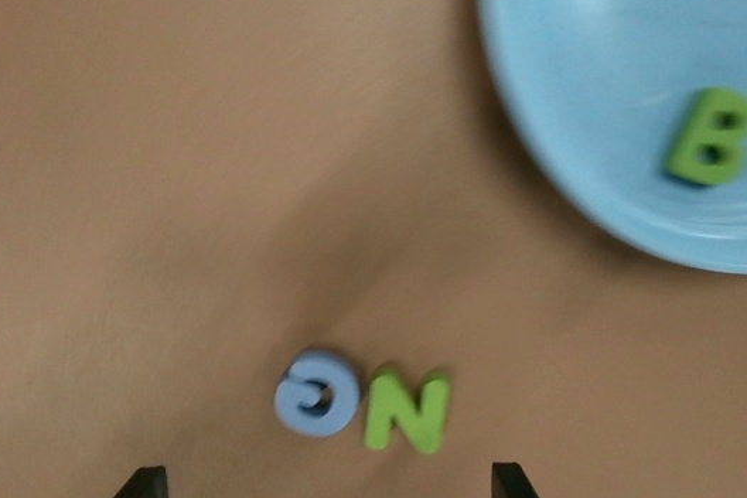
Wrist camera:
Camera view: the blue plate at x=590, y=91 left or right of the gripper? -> The blue plate at x=590, y=91 is positioned to the gripper's right.
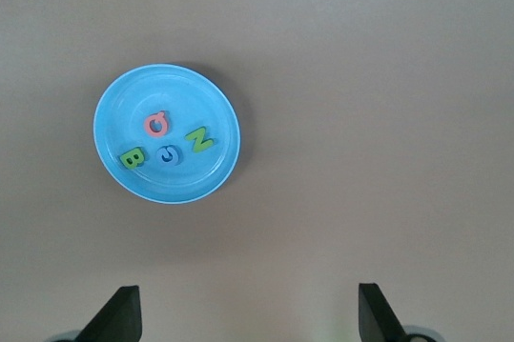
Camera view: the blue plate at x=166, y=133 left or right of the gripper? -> The blue plate at x=166, y=133 is positioned to the gripper's left.
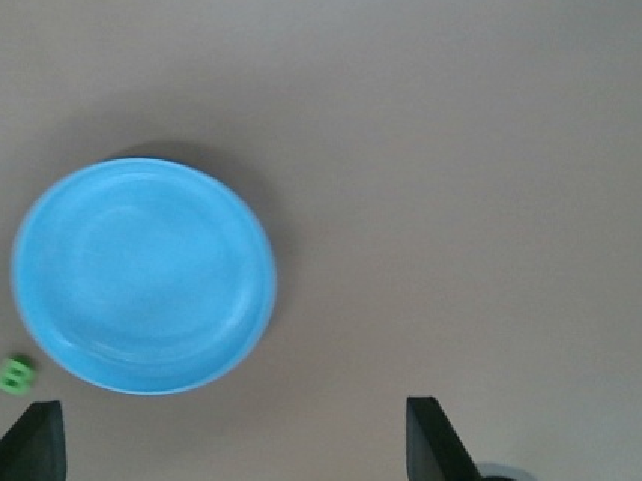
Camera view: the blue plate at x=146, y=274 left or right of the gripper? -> The blue plate at x=146, y=274 is positioned to the gripper's left.
